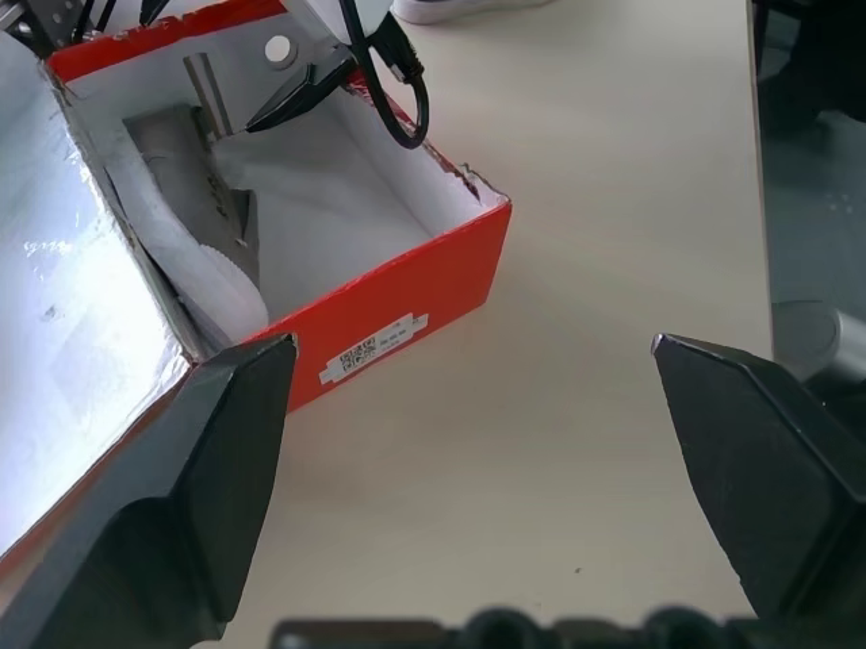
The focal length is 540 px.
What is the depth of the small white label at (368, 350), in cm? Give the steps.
True span: about 6.0 cm
Edges: (319, 379), (427, 316)
Span in pixels = sqrt((427 - 319)^2 + (379 - 316)^2) = 125 px
Distance from the camera = focal length * true span / span in pixels = 540 * 6.0 / 125 = 25.9 cm
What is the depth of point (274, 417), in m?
0.091
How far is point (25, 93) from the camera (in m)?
0.250
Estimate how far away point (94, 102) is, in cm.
28.1
